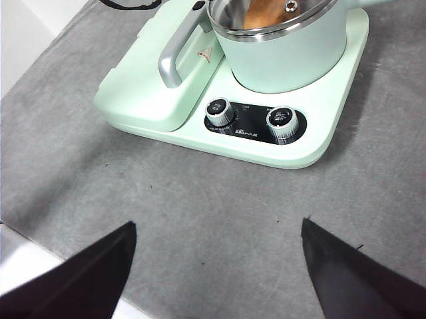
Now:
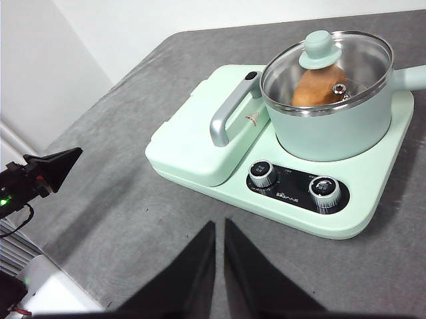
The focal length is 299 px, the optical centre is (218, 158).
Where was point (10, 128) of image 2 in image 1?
out of view
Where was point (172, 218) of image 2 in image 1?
[133, 171]
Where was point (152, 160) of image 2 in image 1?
[103, 112]
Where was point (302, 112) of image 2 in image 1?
[255, 37]
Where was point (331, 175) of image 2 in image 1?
[288, 104]
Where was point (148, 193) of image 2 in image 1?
[105, 148]
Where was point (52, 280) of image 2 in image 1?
[16, 247]
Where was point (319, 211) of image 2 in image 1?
[277, 142]
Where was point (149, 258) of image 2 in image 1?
[114, 213]
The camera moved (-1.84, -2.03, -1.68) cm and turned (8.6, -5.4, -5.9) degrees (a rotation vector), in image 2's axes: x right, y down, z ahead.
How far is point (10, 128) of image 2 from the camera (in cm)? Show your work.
Match in image 1: out of view, so can't triangulate
Depth ~ 134.1 cm
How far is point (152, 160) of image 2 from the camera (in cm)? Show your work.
Match in image 1: (103, 112)
Lens distortion: small
Corrected for the turn = (103, 112) rotated by (-8.6, 5.4, 5.9) degrees = (138, 148)
Disparity in x = 138 - 152 = -14 px
Pixels from centre = 138 - 218 = -80 px
Depth = (focal length * move right - pixels from centre * move ahead) / disparity = (299 * (-1.84) - (-80) * (-1.68)) / (-14) = (-550.16 - 134.4) / (-14) = -684.56 / (-14) = 48.9 cm
